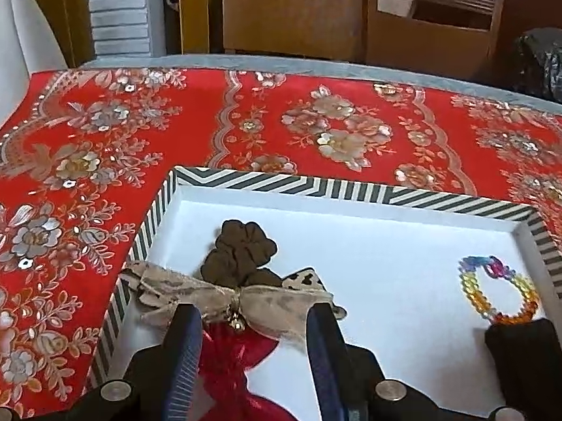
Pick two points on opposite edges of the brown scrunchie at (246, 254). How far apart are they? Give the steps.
Physical span: about 5.3 cm
Edges: (204, 257), (276, 251)
Span in pixels = sqrt((276 - 204)^2 + (257 - 251)^2) = 72 px
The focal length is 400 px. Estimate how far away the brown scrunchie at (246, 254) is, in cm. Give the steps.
Depth = focal length * physical span / span in pixels = 400 * 5.3 / 72 = 29.4 cm
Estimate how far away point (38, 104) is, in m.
0.491
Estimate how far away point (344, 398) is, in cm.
7.6
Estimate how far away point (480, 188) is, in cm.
38.0
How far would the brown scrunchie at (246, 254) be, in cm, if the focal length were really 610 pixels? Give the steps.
Depth = focal length * physical span / span in pixels = 610 * 5.3 / 72 = 44.9 cm
